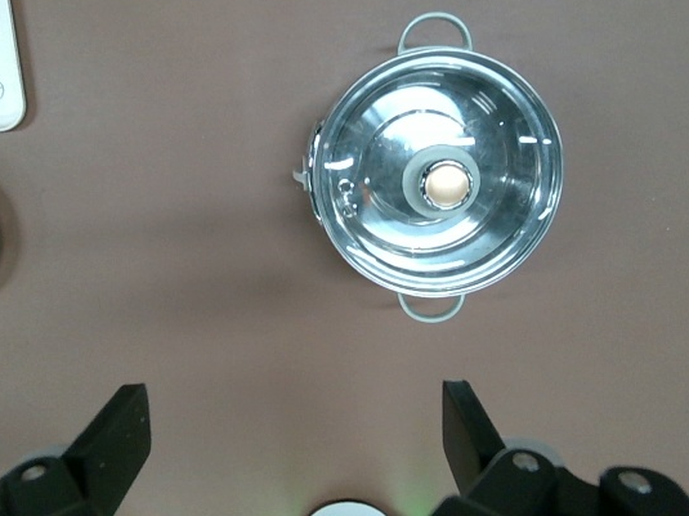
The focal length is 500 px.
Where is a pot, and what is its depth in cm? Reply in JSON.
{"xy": [430, 175], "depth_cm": 43.0}
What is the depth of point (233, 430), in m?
0.677
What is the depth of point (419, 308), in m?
0.635
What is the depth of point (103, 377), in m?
0.671
